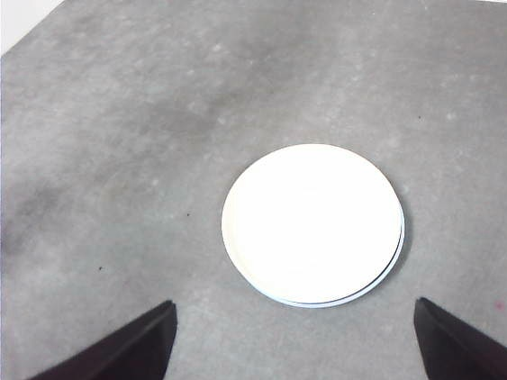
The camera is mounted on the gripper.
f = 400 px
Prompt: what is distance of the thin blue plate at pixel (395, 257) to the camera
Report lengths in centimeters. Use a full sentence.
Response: The range from the camera to the thin blue plate at pixel (395, 257) is 44.5 cm.

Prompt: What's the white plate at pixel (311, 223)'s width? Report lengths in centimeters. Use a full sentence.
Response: The true width of the white plate at pixel (311, 223) is 21.5 cm.

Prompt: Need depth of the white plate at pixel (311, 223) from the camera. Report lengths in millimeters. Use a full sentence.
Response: The camera is separated from the white plate at pixel (311, 223) by 488 mm.

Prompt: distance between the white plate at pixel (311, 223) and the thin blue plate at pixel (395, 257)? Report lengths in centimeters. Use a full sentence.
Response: The real-world distance between the white plate at pixel (311, 223) and the thin blue plate at pixel (395, 257) is approximately 10.7 cm.

